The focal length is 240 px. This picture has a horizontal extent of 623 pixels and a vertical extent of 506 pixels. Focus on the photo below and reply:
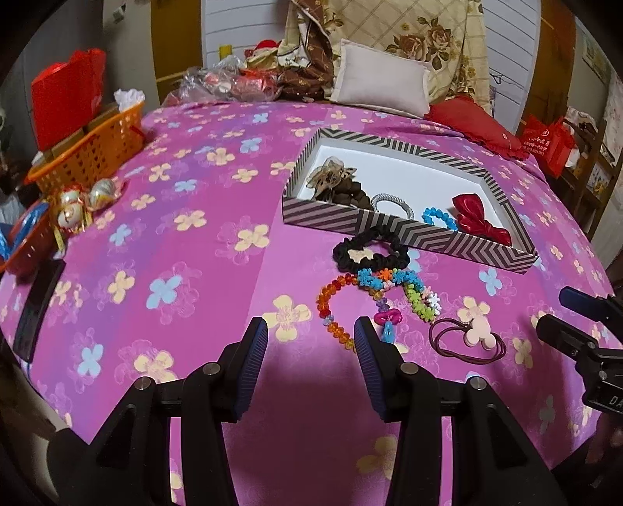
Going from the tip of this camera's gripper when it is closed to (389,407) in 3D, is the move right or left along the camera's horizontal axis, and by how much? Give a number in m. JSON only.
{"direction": "right", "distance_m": 0.025}

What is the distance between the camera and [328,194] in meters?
0.244

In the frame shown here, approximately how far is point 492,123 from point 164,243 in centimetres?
99.0

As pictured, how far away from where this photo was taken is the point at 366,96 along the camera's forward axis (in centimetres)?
73.8

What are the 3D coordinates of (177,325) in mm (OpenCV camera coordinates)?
(-113, 54, 174)

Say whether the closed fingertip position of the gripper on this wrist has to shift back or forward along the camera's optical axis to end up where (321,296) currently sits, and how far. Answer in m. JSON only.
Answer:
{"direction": "forward", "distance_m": 0.064}

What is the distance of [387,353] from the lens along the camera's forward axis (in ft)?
0.286

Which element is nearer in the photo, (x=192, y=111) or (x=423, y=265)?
(x=423, y=265)

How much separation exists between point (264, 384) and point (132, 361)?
117 millimetres

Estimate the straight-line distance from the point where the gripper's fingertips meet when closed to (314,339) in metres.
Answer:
0.053

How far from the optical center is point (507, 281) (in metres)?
0.219

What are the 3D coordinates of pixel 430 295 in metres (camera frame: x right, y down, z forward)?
(0.106, 0.030, 0.193)

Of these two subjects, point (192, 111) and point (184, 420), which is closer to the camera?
point (184, 420)

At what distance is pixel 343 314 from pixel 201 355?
0.390ft

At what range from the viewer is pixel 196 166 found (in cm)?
33.7

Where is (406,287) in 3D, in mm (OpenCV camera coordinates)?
(85, 24, 203)

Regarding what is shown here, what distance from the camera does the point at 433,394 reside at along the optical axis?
0.060 m

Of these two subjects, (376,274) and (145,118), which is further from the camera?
(145,118)

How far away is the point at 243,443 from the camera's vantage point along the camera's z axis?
0.122 meters

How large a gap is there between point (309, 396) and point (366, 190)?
0.842 ft

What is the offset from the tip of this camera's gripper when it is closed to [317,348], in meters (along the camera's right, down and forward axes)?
(0.004, 0.031, 0.042)

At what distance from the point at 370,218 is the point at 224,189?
0.198 meters

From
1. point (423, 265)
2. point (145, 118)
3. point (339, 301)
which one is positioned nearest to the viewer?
point (339, 301)

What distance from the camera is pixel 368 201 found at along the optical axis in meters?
0.261

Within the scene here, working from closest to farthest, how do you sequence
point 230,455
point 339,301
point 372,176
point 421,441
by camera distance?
point 421,441
point 230,455
point 339,301
point 372,176

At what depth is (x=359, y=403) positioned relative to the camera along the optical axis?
0.145m

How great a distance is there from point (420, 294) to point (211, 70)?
3.573ft
